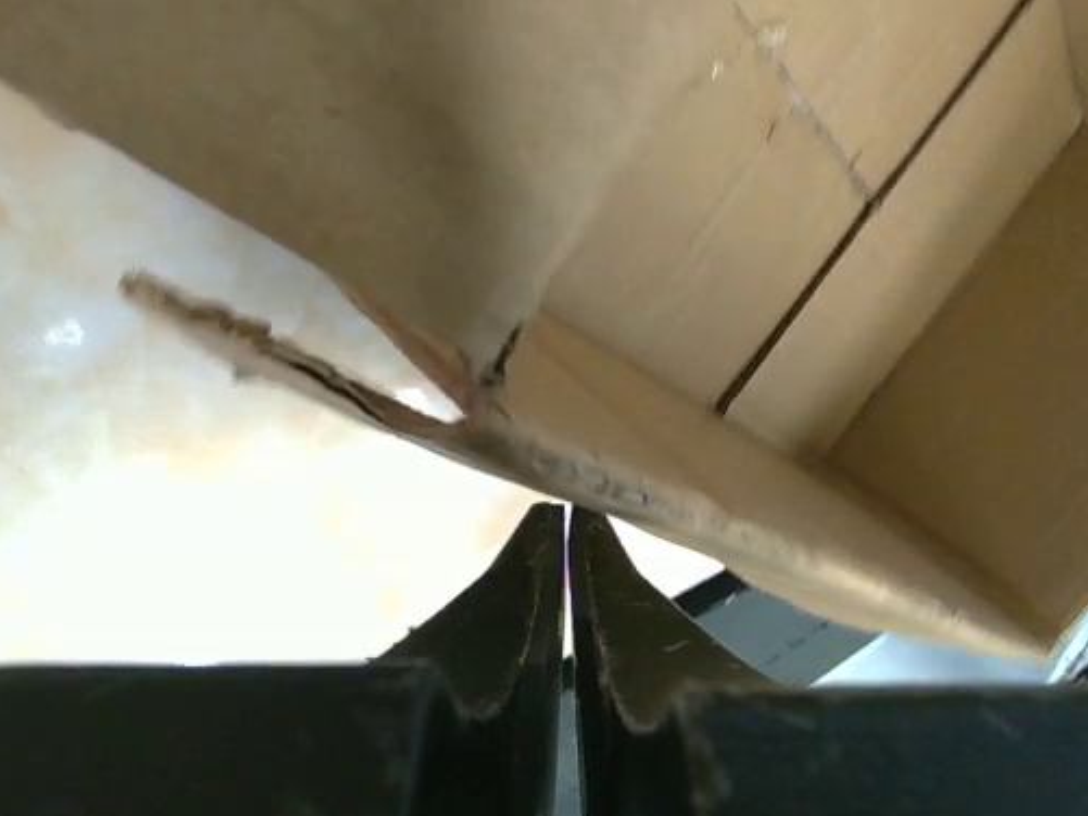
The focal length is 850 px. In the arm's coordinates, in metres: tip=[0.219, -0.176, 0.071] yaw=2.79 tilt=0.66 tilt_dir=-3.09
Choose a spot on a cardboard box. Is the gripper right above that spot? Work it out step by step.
Cardboard box: pixel (672, 170)
Spot straight below the gripper: (418, 382)
Gap right in the image ≈ 0.072 m
Gap up in the image ≈ 0.032 m
Image right, in the arm's axes = (cos(yaw), sin(yaw)) = (cos(2.79), sin(2.79)) = (-0.939, 0.344)
Image up, in the arm's axes = (-sin(yaw), cos(yaw)) = (-0.344, -0.939)
Move = gap right × image right + gap up × image up = 0.072 × (-0.939, 0.344) + 0.032 × (-0.344, -0.939) = (-0.079, -0.005) m
Goal = tip + move = (0.219, -0.176) + (-0.079, -0.005) = (0.140, -0.181) m
Distance to move = √((-0.079)² + (-0.005)²) = 0.079 m
Lined up (within 0.02 m)? 0.079 ≥ 0.02, so no
